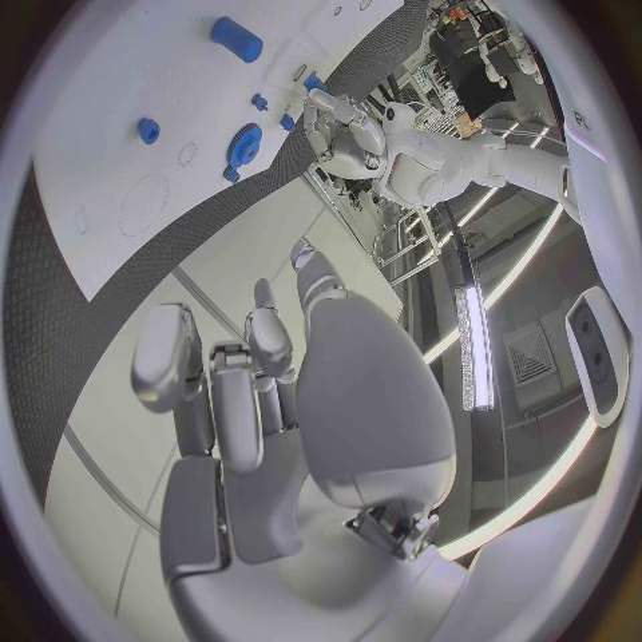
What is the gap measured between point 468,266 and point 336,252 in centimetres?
103.4

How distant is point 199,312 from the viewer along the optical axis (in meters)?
0.874

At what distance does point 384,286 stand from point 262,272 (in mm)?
1012

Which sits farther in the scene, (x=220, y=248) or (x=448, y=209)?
(x=220, y=248)

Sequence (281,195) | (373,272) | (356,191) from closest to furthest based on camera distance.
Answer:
(281,195)
(373,272)
(356,191)

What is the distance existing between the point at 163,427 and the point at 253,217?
1.270 m

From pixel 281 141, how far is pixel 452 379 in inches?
105.12

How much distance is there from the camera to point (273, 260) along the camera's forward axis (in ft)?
3.915

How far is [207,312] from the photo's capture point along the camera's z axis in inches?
35.69

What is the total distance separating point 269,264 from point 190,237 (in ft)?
2.966

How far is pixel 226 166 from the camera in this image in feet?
0.731

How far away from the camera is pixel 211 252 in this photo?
35.98 inches

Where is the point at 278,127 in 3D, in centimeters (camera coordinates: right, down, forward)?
(-6.8, -28.8, 25.7)

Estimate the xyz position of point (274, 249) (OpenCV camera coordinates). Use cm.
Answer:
(-28.1, -40.0, 119.3)

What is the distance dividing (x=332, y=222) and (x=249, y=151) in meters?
1.303

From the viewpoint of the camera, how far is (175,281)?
773 mm

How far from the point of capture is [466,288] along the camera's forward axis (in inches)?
21.76

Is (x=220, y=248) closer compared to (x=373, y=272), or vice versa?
(x=220, y=248)

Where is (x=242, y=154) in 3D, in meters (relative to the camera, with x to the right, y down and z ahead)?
(-0.105, -0.194, 0.206)

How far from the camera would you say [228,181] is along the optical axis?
0.856ft

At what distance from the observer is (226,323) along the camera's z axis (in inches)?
38.72

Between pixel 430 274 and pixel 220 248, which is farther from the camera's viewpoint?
pixel 430 274

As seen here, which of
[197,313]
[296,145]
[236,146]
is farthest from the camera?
[197,313]
